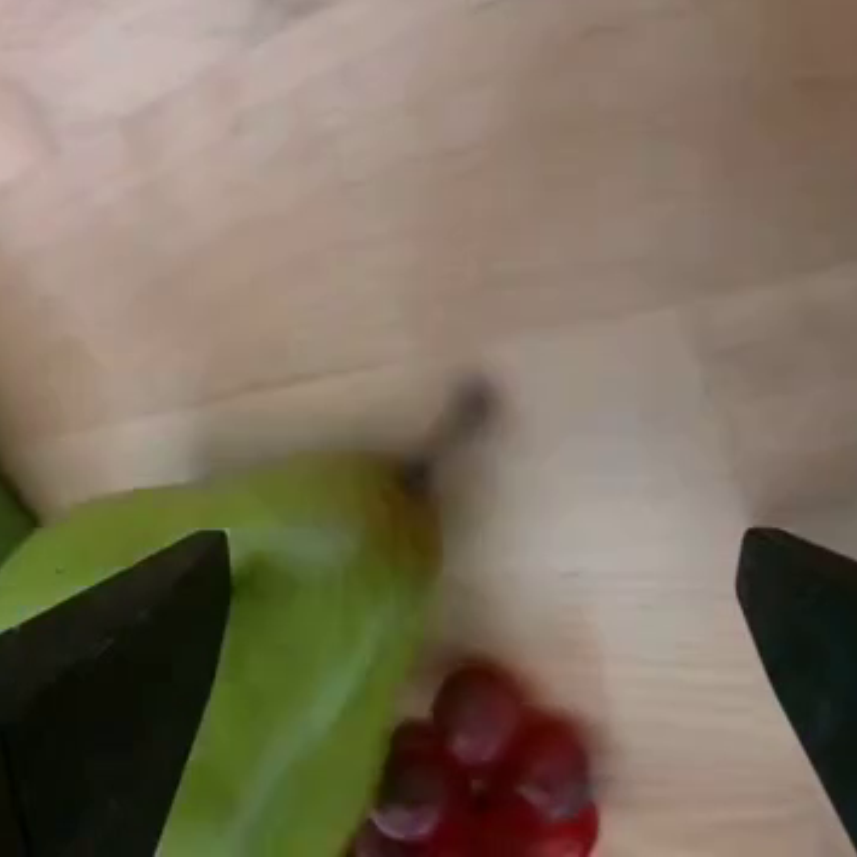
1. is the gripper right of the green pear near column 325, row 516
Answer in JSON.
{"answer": true}
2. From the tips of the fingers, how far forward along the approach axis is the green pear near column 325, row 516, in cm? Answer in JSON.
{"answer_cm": 1.0}
